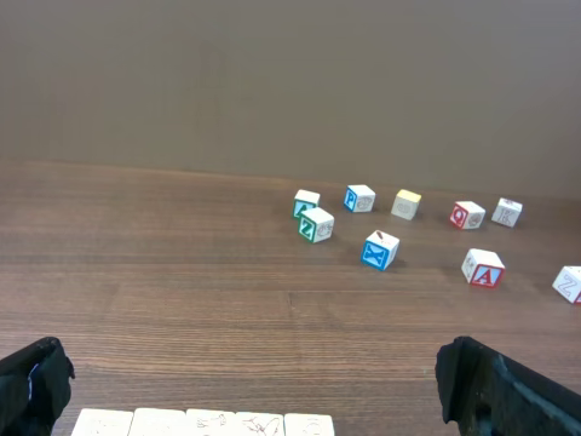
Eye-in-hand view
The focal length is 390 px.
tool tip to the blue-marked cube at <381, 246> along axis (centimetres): 30.3
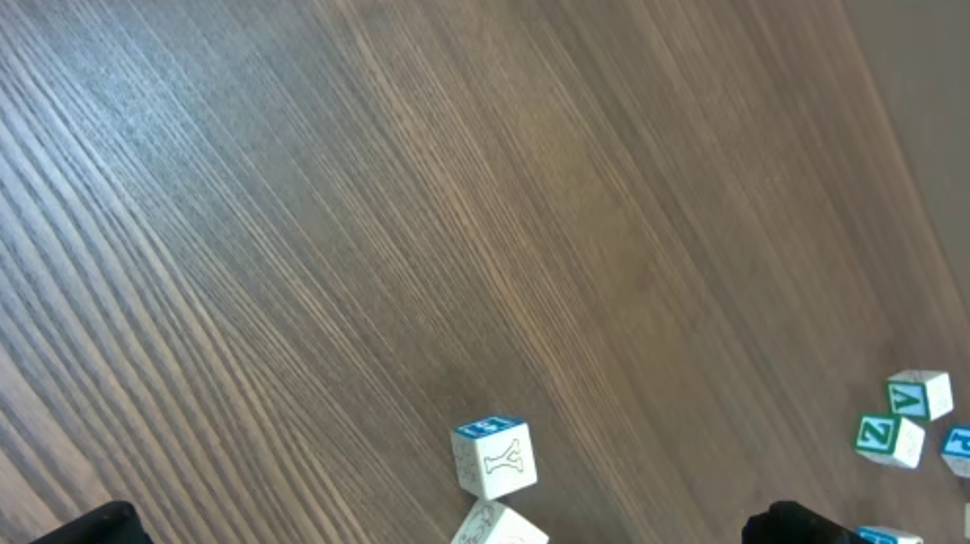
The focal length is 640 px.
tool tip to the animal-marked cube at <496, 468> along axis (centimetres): 16.4
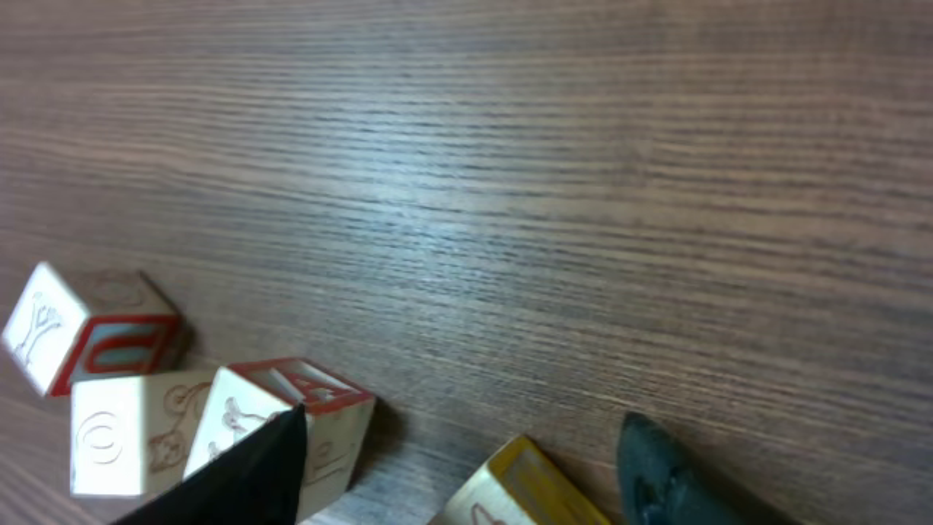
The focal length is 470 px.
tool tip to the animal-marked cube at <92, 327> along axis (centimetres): 4.3
